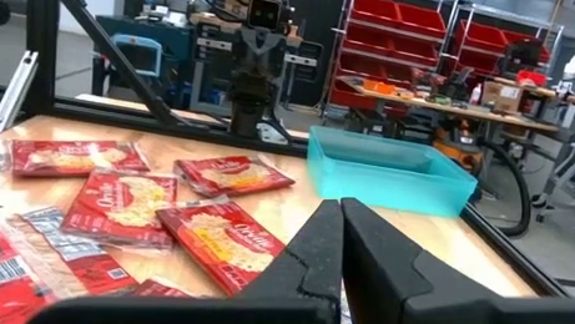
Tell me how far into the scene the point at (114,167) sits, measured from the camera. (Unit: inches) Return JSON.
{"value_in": 21.2}
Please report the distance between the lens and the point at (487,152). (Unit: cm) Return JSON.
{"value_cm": 332.2}
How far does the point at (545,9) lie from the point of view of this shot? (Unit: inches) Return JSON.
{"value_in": 191.6}
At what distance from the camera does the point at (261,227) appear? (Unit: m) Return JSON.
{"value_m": 0.474}
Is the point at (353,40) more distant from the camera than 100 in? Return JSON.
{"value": true}
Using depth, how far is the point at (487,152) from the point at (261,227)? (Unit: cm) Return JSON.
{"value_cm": 332.4}
